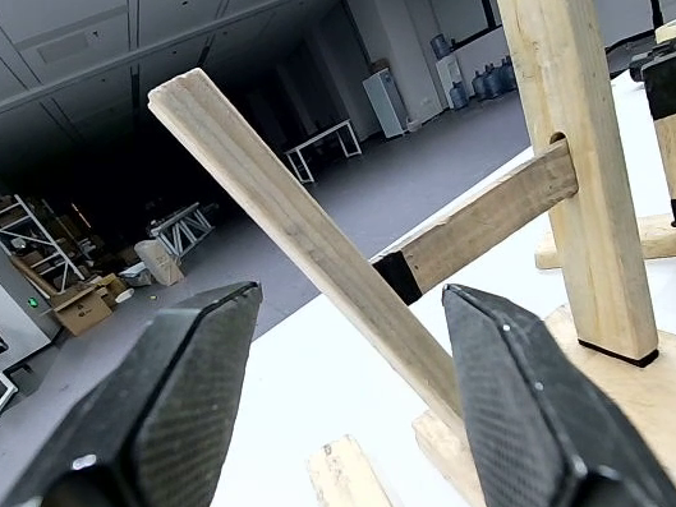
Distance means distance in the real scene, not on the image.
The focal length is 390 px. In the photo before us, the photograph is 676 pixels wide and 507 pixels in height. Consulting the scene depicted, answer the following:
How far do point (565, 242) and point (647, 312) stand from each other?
5.2 cm

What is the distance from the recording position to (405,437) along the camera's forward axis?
0.823 feet

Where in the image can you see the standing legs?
(564,139)

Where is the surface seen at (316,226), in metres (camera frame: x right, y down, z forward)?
(-0.008, -0.010, 0.149)

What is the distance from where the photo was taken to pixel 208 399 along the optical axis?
71 millimetres

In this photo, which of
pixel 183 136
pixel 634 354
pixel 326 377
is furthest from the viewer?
pixel 326 377

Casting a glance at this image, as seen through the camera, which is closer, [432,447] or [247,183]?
[247,183]

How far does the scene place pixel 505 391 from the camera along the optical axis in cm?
6.2

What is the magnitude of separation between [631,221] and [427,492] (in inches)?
7.03

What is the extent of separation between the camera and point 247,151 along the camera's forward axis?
142 millimetres

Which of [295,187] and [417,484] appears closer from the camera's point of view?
[295,187]

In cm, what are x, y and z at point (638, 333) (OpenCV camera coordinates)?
(15.3, 4.1, 18.7)

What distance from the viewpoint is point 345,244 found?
0.499ft

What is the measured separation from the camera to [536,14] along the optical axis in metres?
0.18

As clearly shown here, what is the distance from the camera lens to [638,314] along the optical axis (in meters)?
0.19

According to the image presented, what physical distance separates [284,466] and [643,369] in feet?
0.79

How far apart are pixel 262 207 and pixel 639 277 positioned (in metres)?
0.18

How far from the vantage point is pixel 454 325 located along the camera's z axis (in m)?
0.09
